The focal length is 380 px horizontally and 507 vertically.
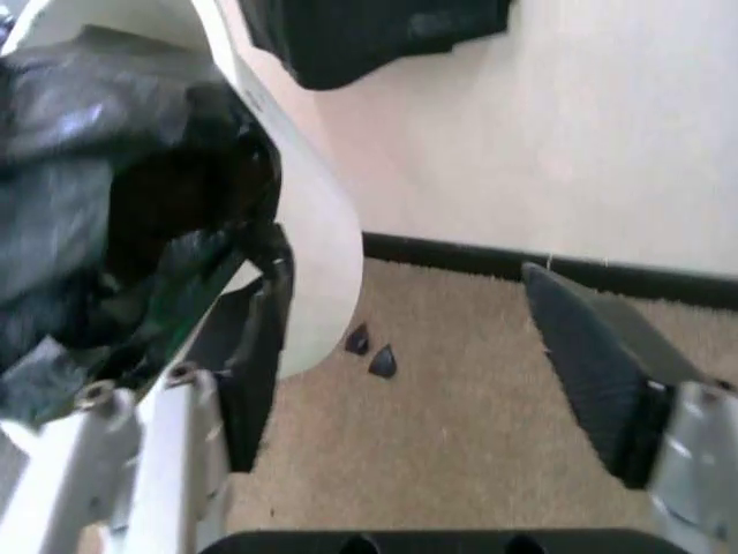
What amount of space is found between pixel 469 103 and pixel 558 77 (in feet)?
0.33

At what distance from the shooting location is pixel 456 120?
0.48 metres

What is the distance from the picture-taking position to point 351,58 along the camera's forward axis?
0.37m

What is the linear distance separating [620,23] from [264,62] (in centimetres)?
42.5

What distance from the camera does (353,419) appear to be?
60.5 centimetres

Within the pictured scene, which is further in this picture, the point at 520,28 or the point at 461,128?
the point at 461,128

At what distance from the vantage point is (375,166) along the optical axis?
1.924 feet

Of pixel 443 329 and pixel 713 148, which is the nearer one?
pixel 713 148

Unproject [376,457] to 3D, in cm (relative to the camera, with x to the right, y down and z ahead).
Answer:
(1.5, 20.1, 56.7)

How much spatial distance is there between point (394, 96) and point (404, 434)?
0.37 meters

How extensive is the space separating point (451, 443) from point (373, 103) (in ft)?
1.25

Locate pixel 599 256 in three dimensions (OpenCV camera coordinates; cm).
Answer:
(34.3, -2.6, 55.0)

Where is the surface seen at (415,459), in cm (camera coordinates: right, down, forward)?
(7.3, 19.8, 55.1)

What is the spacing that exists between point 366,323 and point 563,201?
34.7 centimetres

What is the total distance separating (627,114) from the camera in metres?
0.41

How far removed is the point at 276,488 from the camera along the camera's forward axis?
0.58 meters

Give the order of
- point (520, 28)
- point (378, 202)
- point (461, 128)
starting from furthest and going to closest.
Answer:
point (378, 202) → point (461, 128) → point (520, 28)

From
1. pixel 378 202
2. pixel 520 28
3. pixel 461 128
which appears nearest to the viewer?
pixel 520 28

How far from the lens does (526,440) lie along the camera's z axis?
1.726 ft

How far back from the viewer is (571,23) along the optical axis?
0.37 m

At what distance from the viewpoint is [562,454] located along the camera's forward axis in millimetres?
507

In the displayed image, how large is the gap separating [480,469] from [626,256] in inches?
12.16

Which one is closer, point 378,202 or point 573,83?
point 573,83
